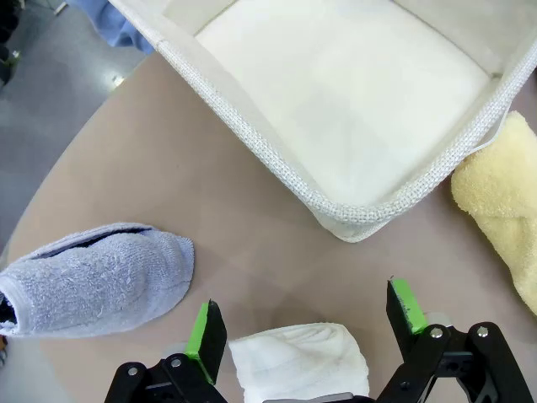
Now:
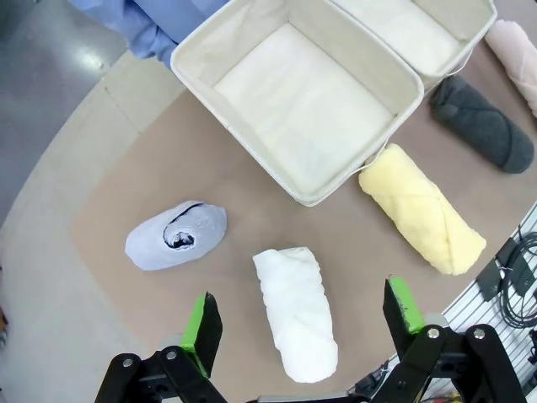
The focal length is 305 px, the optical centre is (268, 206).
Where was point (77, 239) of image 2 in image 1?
[11, 264]
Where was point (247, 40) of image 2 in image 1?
out of view
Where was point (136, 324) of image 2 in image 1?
[71, 396]
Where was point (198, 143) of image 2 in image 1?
[161, 127]
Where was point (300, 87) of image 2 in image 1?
[333, 32]
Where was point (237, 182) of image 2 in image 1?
[217, 192]
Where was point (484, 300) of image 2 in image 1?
out of view
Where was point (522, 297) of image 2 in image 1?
out of view
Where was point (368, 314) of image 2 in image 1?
out of view
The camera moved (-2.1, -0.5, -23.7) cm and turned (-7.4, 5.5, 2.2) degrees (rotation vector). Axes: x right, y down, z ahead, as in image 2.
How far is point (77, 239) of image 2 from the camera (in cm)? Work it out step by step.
Same point in image 1: (11, 264)
Lens distortion: too large to triangulate
Depth by eye ≈ 54.6 cm
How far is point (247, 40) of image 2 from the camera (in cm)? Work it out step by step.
Same point in image 1: out of view, so can't triangulate
Depth by eye ≈ 45.5 cm
